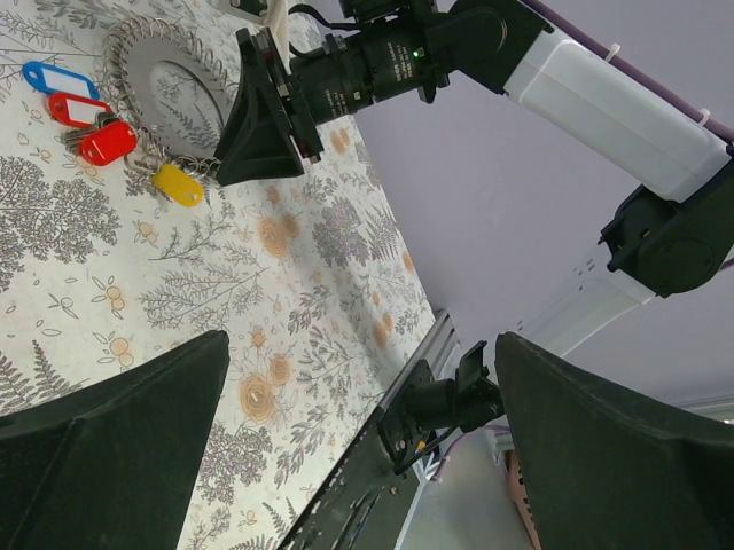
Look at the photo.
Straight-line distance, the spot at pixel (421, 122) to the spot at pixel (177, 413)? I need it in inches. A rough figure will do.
Straight line: 31 inches.
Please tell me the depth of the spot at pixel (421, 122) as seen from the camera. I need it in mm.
Close to 820 millimeters.
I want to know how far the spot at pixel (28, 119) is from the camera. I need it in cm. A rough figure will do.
Roughly 28 centimeters from the viewpoint.
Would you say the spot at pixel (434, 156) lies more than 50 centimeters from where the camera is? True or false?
True
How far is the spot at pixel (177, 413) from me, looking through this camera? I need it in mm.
Close to 109 millimeters.
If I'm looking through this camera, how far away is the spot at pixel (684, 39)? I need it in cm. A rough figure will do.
I'd say 65 centimeters.
